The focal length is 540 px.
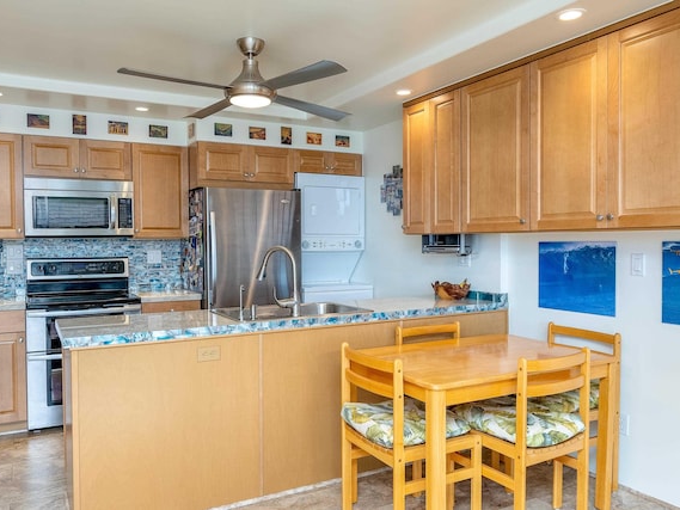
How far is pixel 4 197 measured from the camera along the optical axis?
12.5 feet

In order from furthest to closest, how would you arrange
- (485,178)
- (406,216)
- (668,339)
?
1. (406,216)
2. (485,178)
3. (668,339)

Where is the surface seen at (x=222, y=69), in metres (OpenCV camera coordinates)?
(-0.72, -1.15, 3.35)

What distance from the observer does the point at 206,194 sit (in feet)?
13.2

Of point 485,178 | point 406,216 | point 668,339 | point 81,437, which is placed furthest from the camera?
point 406,216

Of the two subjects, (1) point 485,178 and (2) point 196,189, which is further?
(2) point 196,189

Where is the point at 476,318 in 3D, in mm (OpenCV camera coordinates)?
(834, 388, 3360)

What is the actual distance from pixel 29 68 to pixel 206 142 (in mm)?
1300

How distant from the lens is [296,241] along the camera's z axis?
4430 mm

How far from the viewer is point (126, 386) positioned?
2331mm

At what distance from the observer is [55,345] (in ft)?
12.1

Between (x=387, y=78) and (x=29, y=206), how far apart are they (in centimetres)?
268

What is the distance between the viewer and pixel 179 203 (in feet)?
14.4

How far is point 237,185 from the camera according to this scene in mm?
4379

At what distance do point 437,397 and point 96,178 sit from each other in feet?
10.5

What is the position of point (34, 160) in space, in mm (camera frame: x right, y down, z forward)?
(-2201, -679, 3863)

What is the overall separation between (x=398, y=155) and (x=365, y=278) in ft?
3.79

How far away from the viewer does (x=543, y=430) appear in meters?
2.21

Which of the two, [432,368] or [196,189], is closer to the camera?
[432,368]

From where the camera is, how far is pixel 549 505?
2647 mm

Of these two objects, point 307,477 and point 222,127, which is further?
point 222,127

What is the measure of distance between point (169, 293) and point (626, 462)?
3.35 m

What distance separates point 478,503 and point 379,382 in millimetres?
691
